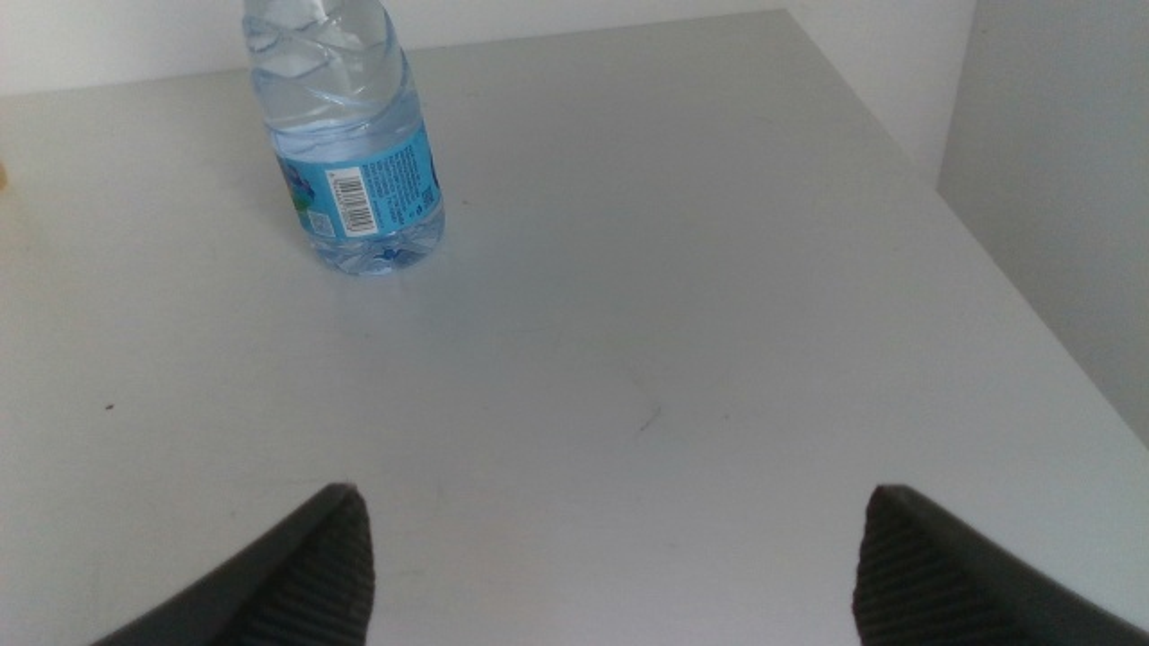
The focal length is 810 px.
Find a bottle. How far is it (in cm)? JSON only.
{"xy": [333, 87], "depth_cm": 32.9}
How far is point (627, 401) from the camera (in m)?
0.304
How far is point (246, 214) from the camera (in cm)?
43.7
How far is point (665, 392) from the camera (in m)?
0.306
